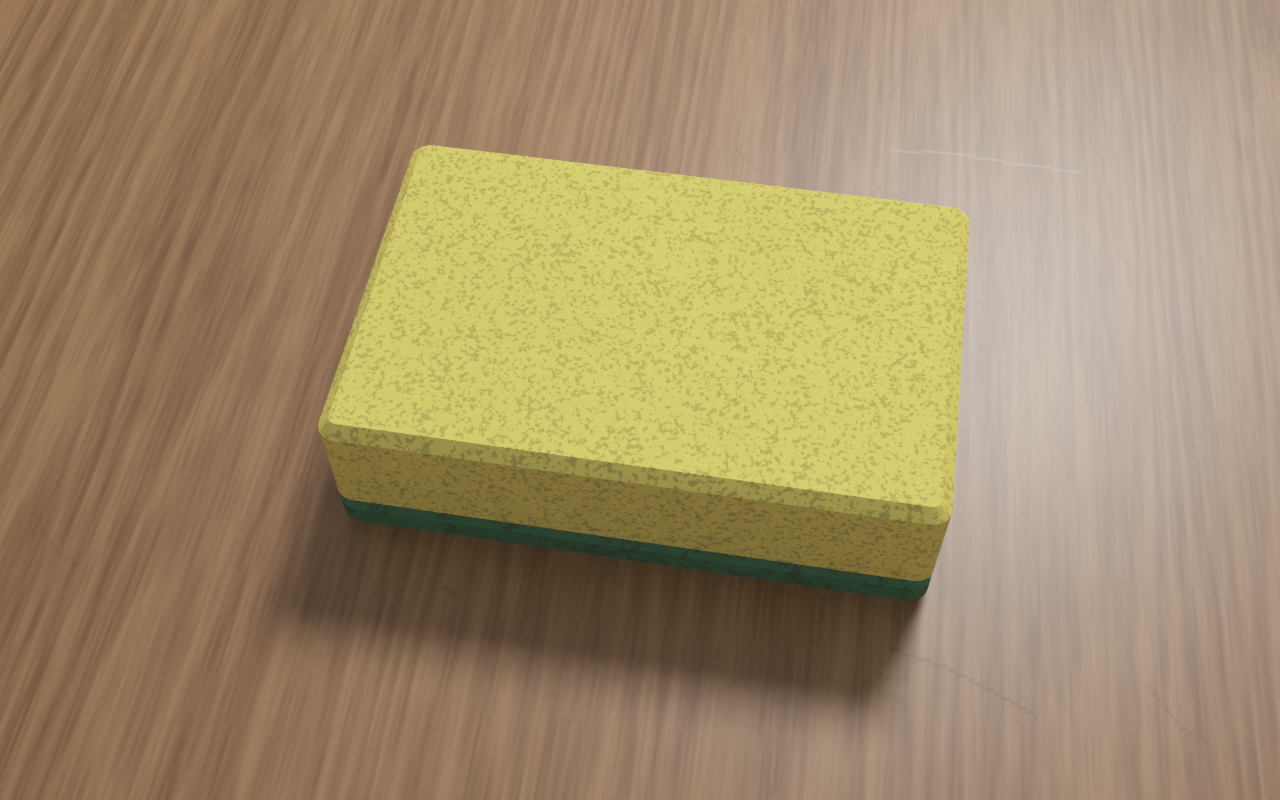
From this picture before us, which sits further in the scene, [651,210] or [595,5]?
[595,5]

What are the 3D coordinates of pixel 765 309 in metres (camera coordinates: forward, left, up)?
(0.254, -0.021, 0.015)

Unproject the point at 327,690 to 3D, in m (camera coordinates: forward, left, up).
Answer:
(0.246, 0.051, -0.047)

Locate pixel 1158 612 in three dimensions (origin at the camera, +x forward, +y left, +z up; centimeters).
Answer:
(25.3, -8.7, -3.6)

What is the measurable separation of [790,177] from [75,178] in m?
0.148

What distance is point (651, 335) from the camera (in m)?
0.251

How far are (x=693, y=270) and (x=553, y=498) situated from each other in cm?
4.7

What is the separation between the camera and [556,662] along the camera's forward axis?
0.248 meters

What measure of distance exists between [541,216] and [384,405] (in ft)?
0.154

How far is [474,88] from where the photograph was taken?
0.325 metres

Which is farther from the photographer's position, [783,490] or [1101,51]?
[1101,51]

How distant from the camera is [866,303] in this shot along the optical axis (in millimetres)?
255

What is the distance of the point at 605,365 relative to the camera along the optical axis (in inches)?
9.74

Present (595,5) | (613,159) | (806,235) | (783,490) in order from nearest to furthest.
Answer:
(783,490) < (806,235) < (613,159) < (595,5)

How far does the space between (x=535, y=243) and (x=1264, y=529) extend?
0.136 m

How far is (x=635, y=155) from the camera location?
12.35 inches

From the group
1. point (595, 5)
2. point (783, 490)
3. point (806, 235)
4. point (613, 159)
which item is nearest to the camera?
point (783, 490)

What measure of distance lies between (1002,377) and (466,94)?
0.425 feet

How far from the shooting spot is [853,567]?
0.810ft

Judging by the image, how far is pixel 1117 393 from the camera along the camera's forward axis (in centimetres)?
27.8

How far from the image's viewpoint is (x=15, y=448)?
0.273 metres

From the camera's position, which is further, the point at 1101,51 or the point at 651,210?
the point at 1101,51

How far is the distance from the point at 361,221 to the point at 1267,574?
182mm
